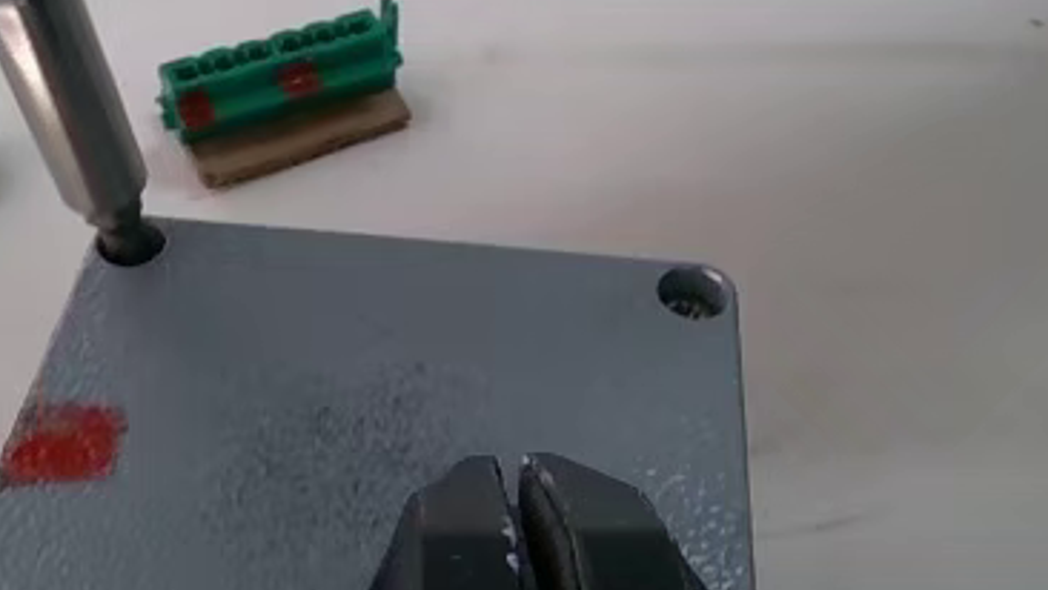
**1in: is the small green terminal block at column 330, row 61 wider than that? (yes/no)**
no

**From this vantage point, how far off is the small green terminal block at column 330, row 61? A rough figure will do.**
I'd estimate 0.21m.

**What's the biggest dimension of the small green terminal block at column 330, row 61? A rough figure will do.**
0.05m end to end.

